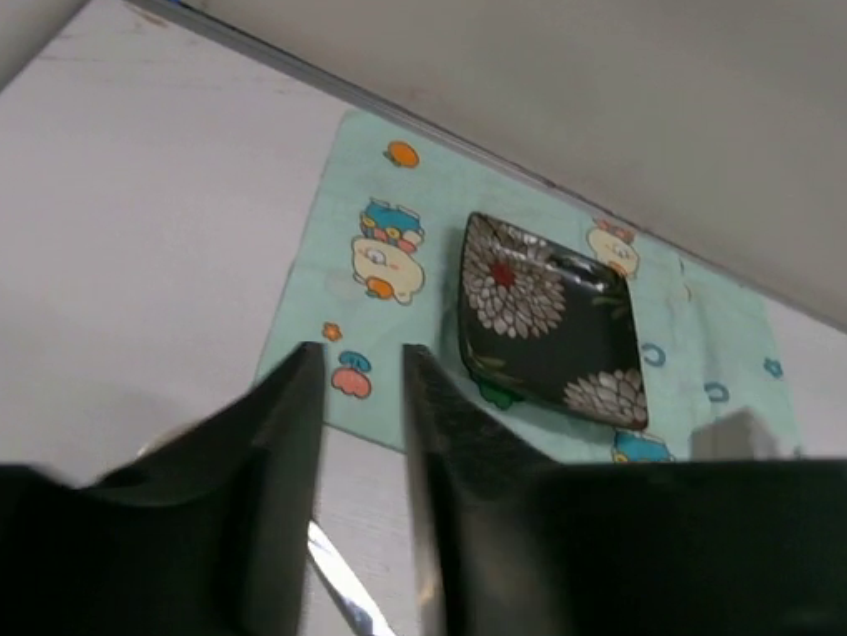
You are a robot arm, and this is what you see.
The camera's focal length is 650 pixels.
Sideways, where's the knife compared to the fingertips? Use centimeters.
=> Maybe 1.0 centimetres to the left.
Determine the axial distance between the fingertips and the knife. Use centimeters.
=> 1.5 centimetres more.
